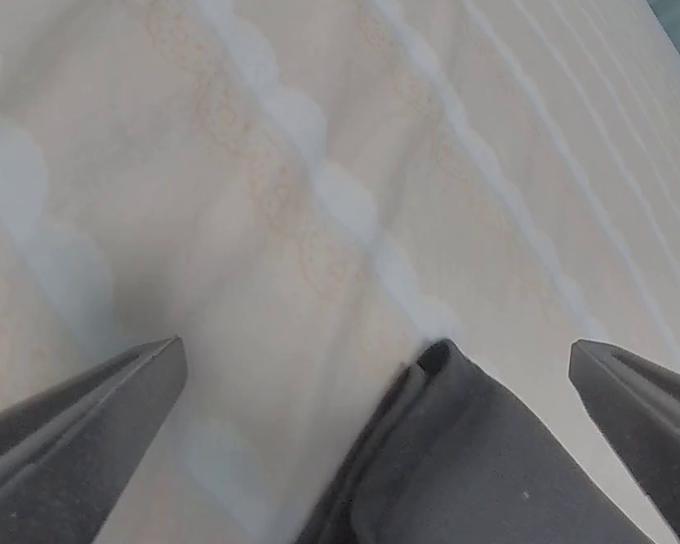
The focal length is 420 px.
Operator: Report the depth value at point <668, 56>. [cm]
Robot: 63.0
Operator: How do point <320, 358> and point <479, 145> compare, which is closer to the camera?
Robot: point <320, 358>
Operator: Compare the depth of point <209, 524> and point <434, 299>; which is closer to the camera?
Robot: point <209, 524>
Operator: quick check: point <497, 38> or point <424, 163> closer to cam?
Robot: point <424, 163>
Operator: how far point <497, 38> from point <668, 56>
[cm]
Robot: 76.5
